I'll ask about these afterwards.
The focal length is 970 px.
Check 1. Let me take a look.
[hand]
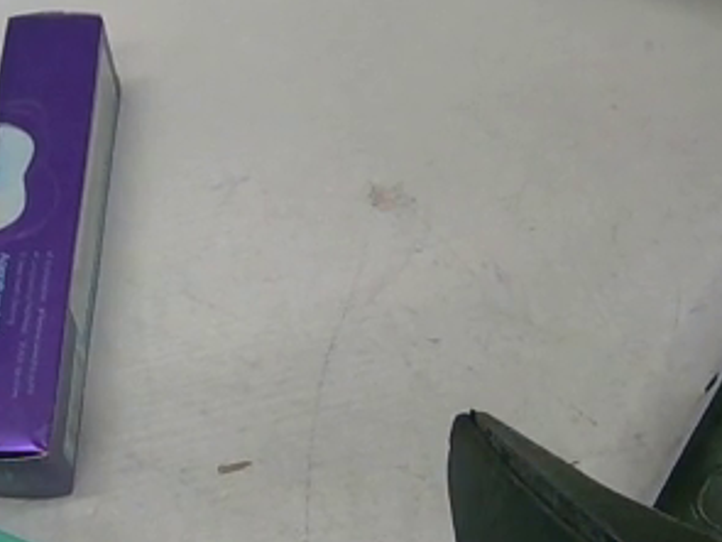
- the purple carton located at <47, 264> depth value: 329 mm.
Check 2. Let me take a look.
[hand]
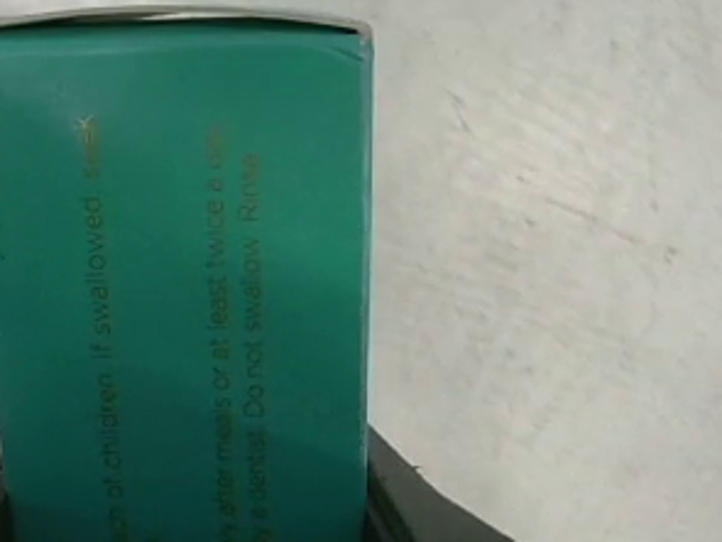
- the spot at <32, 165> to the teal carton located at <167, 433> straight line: 32 mm.
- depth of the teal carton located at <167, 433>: 102 mm.
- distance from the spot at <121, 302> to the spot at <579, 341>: 211 mm.
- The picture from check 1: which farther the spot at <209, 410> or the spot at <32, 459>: The spot at <209, 410>.
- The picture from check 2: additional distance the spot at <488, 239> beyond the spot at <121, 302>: 170 mm.
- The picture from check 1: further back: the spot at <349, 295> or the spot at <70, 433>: The spot at <349, 295>.
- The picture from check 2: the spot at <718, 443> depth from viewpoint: 323 mm.
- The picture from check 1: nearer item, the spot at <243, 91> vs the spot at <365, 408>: The spot at <365, 408>.
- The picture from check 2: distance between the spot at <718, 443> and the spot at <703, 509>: 24 mm.
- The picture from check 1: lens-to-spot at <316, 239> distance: 393 mm.
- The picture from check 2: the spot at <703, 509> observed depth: 328 mm.
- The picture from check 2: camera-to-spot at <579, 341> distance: 290 mm.
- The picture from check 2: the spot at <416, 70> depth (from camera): 247 mm.
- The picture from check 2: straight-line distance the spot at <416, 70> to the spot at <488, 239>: 51 mm.
